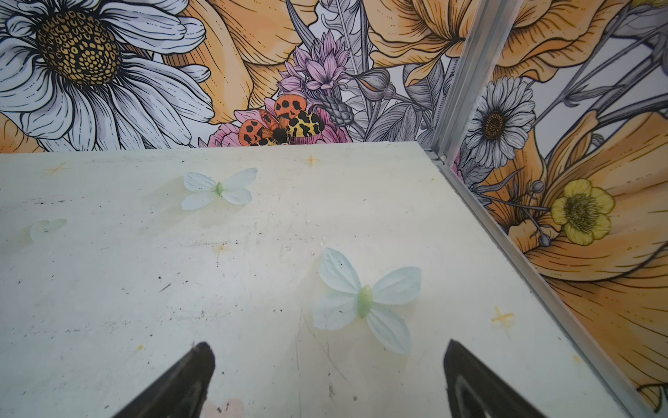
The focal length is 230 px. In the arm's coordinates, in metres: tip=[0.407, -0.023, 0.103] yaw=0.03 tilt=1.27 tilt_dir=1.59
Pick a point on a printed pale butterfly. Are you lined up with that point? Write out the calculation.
Printed pale butterfly: at (364, 303)
Spot straight below the gripper: (323, 406)
Error right in the picture: about 0.037 m
Error up in the picture: about 0.071 m
Picture right, in the arm's axes = (cos(yaw), sin(yaw)) = (cos(0.03), sin(0.03)) = (1.000, 0.030)
Picture up, in the arm's axes = (-sin(yaw), cos(yaw)) = (-0.030, 1.000)
Move = error right * picture right + error up * picture up = 0.037 * (1.000, 0.030) + 0.071 * (-0.030, 1.000) = (0.035, 0.072) m
New position = tip + move = (0.407, -0.023) + (0.035, 0.072) = (0.442, 0.049) m
Distance to move = sqrt(0.035^2 + 0.072^2) = 0.080 m
Lined up (within 0.02 m)? 0.080 >= 0.02, so no
